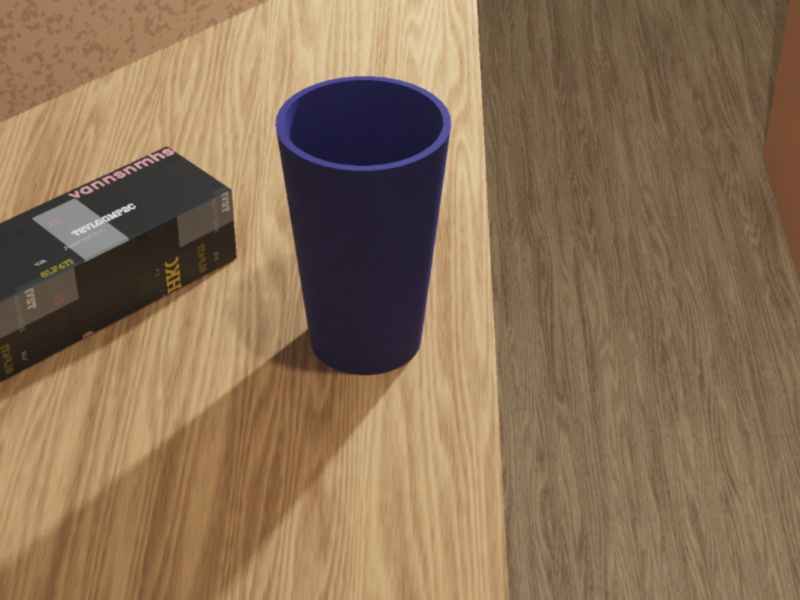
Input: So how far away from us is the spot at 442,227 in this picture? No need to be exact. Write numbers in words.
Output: seventy-two centimetres
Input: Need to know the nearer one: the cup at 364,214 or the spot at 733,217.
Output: the cup at 364,214
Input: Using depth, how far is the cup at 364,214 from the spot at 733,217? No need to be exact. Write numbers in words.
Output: one hundred eighty-two centimetres
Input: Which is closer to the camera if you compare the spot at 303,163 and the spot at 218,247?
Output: the spot at 303,163
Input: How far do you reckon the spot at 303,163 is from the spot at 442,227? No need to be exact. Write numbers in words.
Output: fifteen centimetres
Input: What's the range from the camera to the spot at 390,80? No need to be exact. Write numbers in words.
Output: sixty-two centimetres
